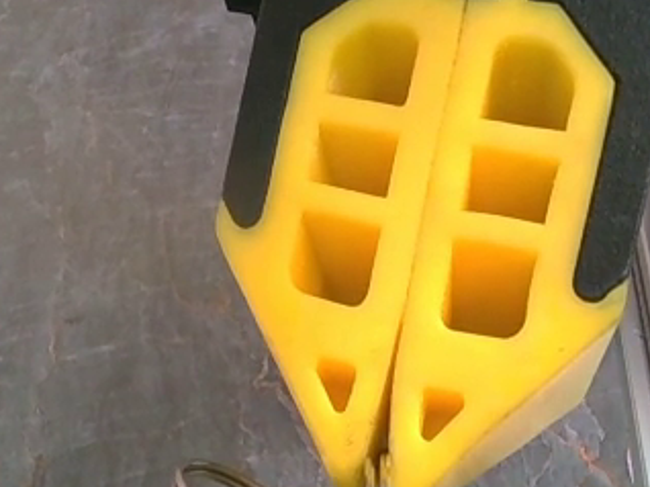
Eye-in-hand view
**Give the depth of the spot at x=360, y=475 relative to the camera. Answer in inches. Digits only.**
3.7

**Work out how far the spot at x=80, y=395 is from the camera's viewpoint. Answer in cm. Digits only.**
32.6

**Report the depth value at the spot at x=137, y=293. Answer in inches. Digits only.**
14.3

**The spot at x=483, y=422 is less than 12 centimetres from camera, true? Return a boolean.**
True

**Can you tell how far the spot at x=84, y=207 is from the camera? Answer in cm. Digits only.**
40.5

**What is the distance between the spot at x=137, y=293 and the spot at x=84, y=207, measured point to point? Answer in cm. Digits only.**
6.9

